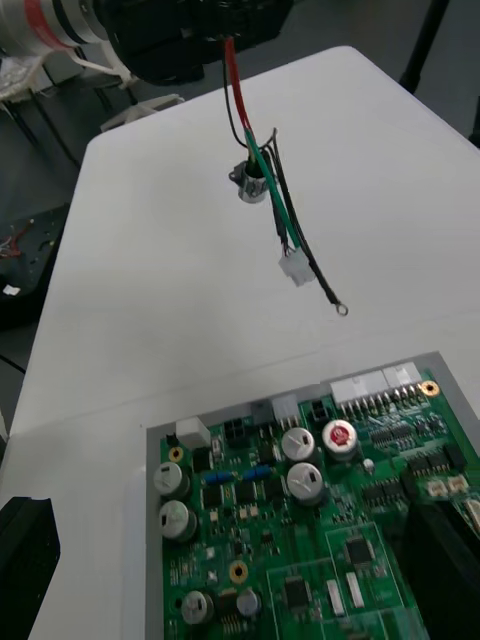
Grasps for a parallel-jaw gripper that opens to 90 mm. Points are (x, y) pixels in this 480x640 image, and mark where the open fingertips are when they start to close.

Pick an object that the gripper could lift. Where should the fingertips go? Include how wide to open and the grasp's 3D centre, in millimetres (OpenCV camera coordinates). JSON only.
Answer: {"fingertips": [[144, 539], [222, 510]], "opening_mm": 47, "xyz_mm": [-28, 112, 214]}

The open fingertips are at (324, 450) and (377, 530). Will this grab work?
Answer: No

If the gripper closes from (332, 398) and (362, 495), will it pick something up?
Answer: Yes

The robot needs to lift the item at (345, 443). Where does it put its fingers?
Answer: [[319, 411], [365, 482]]

